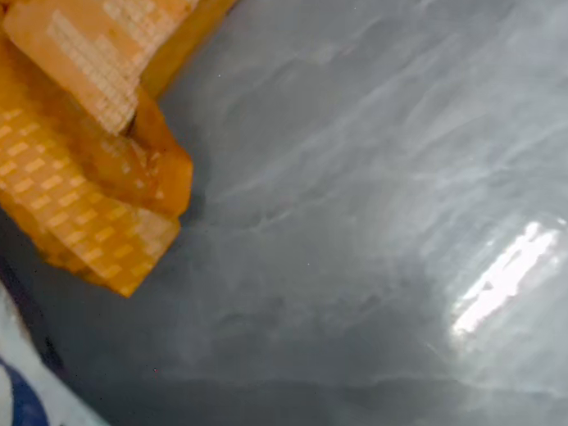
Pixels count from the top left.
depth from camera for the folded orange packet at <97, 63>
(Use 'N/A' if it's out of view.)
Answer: 0.094m.
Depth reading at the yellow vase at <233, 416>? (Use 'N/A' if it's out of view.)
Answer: N/A
